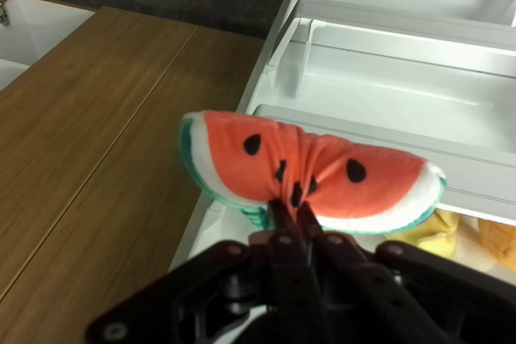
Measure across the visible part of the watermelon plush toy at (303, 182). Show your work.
Real size ≈ 11.5 cm
Endpoints: (180, 153), (431, 213)
Size in pixels = √((431 - 180)² + (213 - 153)²) = 258 px
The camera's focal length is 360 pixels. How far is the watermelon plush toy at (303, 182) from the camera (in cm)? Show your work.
Distance = focal length · real size / size in pixels = 360 · 11.5 / 258 = 16.0 cm
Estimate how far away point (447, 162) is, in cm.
35.4
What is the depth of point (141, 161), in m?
0.759
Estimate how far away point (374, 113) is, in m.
0.654
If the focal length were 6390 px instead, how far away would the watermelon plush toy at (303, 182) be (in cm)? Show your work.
Distance = focal length · real size / size in pixels = 6390 · 11.5 / 258 = 284.8 cm
